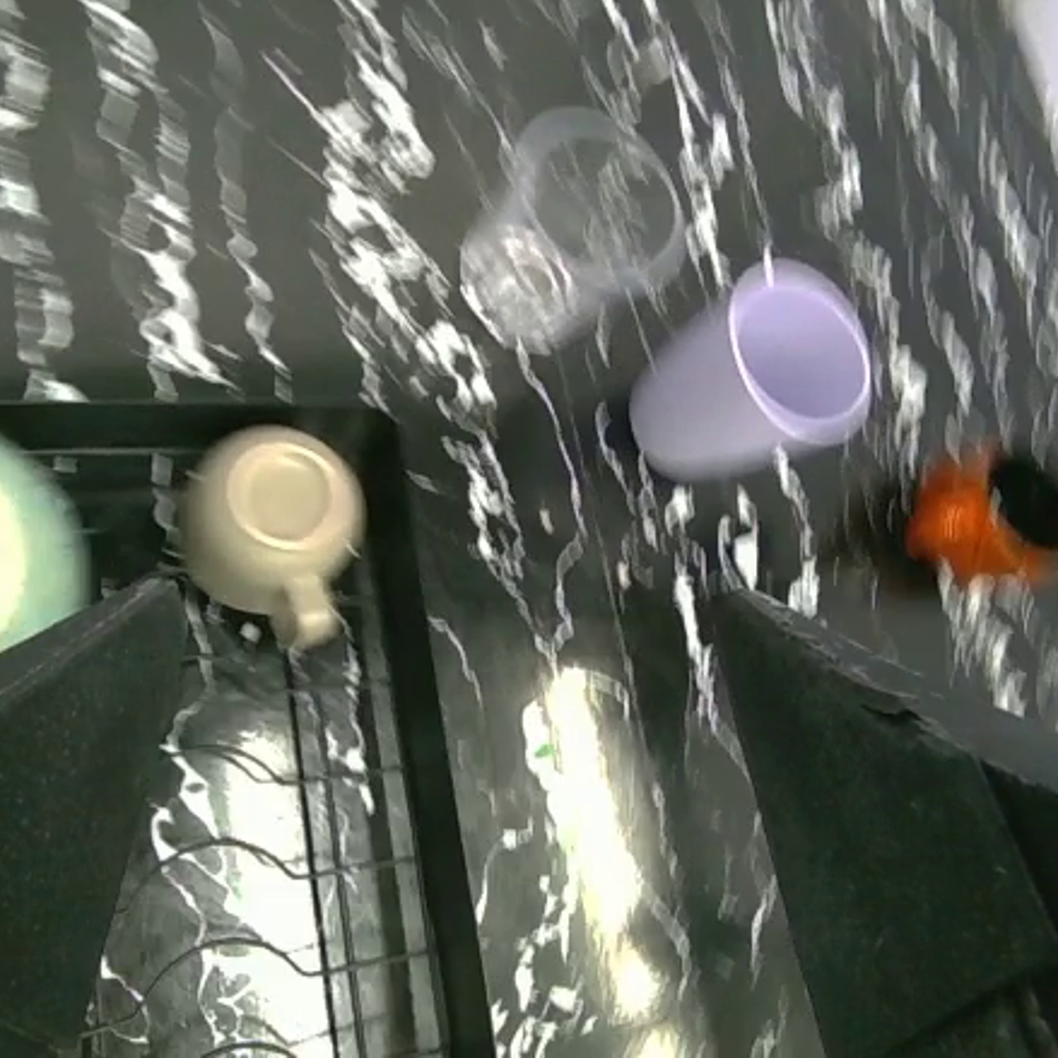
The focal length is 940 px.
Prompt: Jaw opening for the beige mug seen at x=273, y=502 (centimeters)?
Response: 6.3

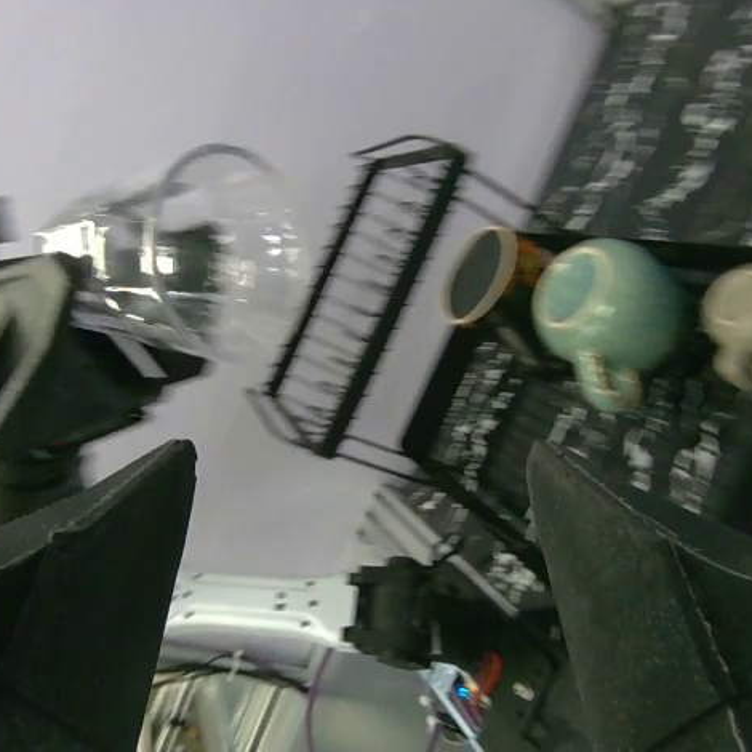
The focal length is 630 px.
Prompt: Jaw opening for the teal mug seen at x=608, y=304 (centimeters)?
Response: 10.3

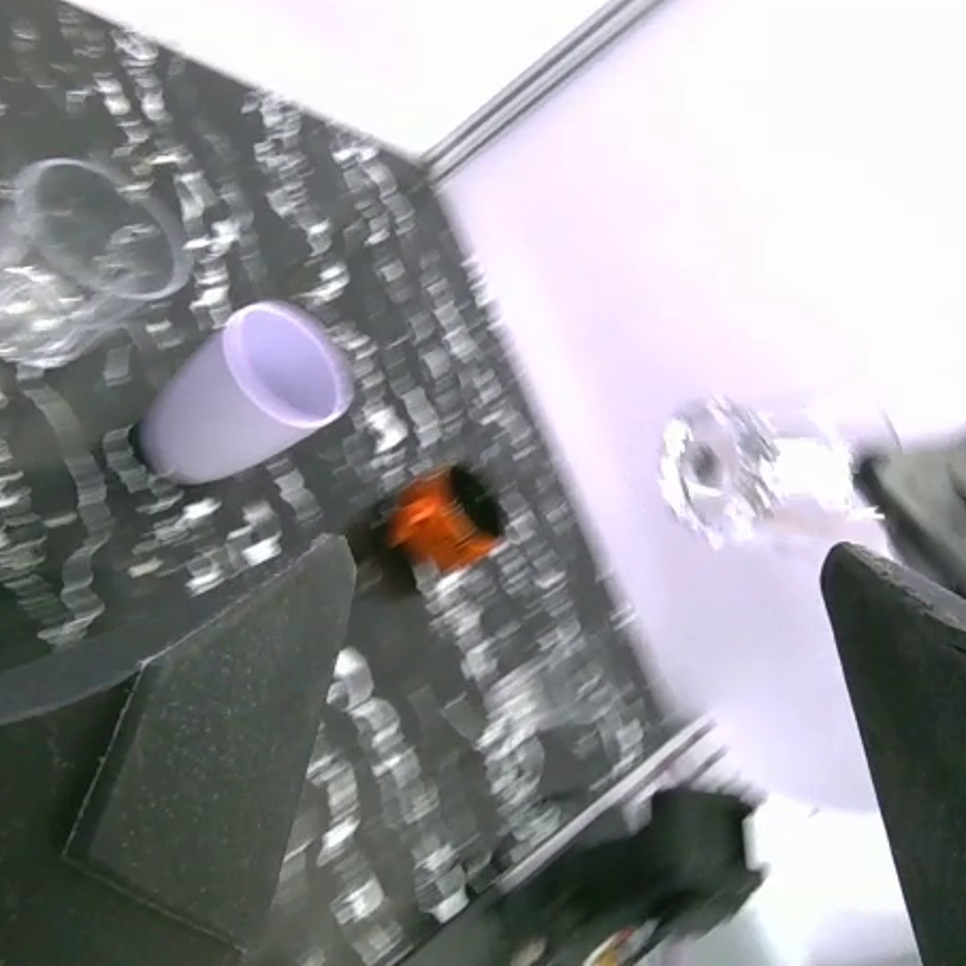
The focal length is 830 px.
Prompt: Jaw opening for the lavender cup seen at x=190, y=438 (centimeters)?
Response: 7.0

